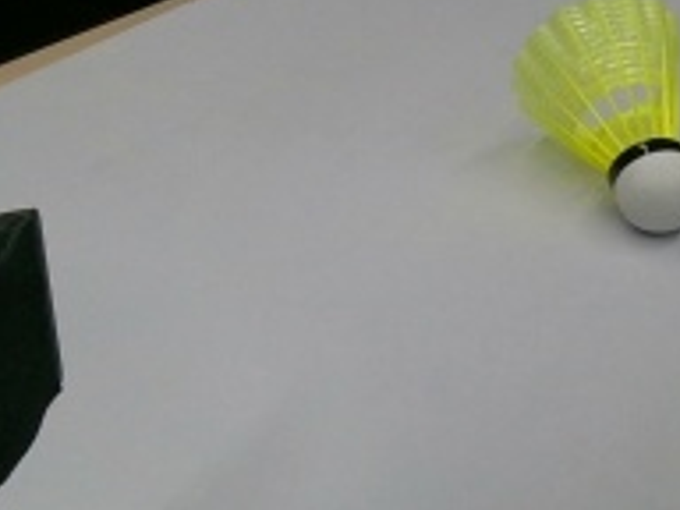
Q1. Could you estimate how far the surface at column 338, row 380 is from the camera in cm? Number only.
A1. 21

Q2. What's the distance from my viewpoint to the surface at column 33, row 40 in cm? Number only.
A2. 119

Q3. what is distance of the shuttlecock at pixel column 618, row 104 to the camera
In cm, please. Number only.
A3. 25

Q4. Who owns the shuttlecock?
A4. I can't tell from the photo who owns it.

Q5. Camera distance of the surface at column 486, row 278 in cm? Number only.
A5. 24

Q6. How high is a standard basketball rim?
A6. A standard basketball rim is about 3.05 metres (10 feet) above the floor.

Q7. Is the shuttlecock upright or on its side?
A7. The shuttlecock is lying on its side.

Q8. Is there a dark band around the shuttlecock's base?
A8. Yes, a dark band runs around it where the base meets the skirt.

